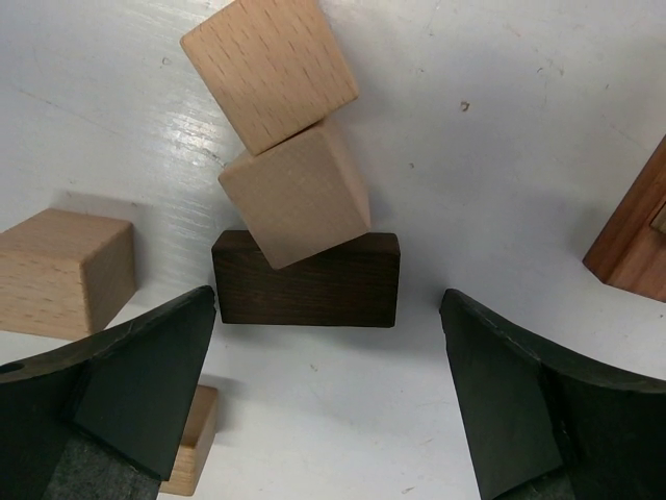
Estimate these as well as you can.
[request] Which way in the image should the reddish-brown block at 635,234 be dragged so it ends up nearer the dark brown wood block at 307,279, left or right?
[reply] Left.
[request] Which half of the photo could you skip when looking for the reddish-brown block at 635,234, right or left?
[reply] Left.
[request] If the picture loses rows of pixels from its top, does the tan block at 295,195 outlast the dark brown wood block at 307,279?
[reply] No.
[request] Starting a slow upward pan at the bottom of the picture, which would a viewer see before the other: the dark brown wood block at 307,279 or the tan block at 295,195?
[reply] The dark brown wood block.
